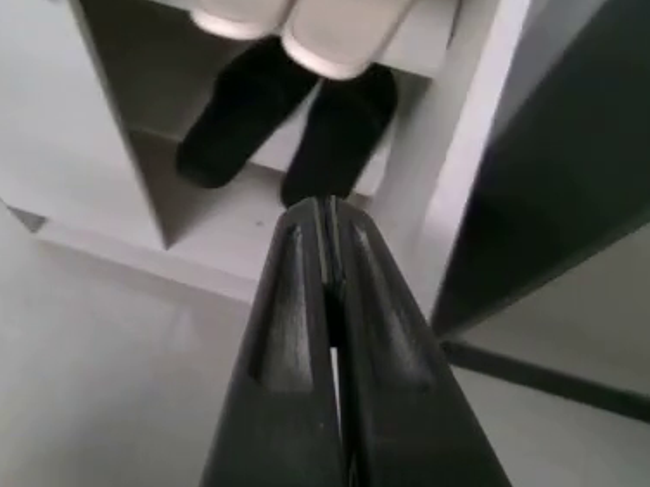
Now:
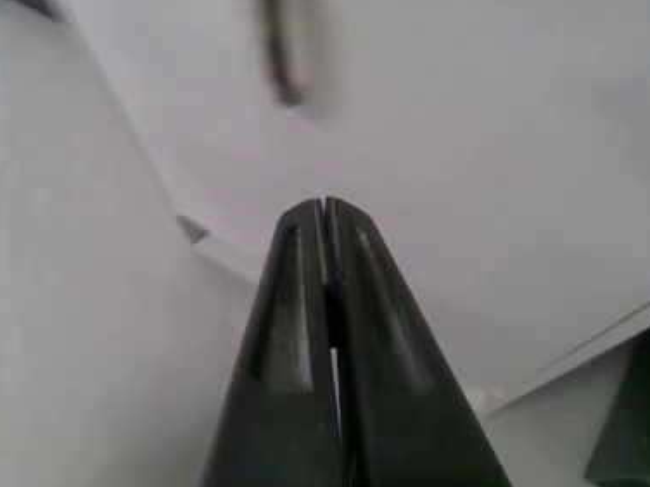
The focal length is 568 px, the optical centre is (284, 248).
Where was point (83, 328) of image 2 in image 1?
out of view
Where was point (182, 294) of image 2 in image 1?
[32, 287]
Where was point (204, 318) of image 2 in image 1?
[60, 305]
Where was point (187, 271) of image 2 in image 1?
[32, 264]
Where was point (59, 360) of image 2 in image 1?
out of view
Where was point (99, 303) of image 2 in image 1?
out of view
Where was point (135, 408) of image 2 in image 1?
[8, 406]
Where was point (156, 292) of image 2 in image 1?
[4, 291]
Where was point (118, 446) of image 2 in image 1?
out of view
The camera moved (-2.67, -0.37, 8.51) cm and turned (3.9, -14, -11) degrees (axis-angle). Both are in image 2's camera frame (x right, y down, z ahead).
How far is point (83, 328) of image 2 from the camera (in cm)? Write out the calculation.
Same point in image 1: out of view, so can't triangulate
Depth ≈ 101.6 cm
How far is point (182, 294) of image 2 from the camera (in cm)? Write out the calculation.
Same point in image 1: (32, 287)
Lens distortion: small
With the camera's turn undone = (32, 287) rotated by (-3.9, 14, 11) degrees = (177, 289)
Shift in x = 177 − 182 = -5 px, too small to triangulate
Depth ≈ 99.8 cm
